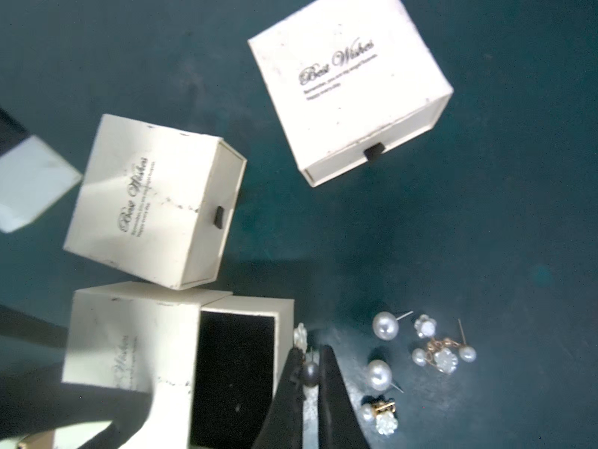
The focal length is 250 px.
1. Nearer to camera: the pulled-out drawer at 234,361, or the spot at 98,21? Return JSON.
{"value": "pulled-out drawer at 234,361"}
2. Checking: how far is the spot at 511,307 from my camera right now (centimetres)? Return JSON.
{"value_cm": 13.7}
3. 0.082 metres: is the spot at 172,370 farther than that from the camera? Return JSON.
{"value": true}
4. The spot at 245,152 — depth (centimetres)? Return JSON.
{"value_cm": 17.5}
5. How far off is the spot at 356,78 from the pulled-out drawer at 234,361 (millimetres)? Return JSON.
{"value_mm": 147}
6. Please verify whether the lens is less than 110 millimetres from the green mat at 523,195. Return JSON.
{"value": false}
